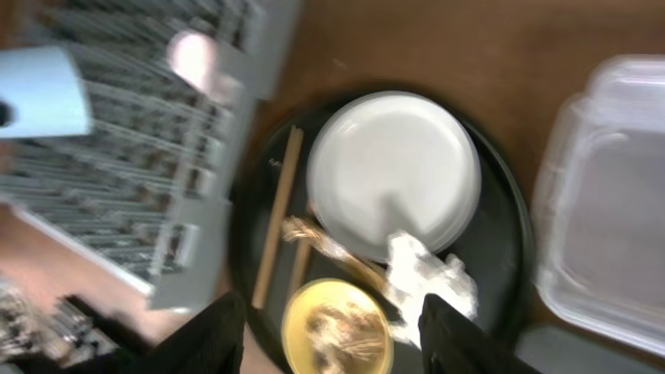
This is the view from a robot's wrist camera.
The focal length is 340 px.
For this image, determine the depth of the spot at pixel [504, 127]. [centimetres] 35.5
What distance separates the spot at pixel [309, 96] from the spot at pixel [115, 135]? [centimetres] 37.1
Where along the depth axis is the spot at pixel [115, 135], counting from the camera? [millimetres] 585
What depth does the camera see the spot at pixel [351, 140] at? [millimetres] 415
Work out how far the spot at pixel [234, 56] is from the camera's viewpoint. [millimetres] 404
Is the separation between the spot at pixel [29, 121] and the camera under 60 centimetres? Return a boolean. True
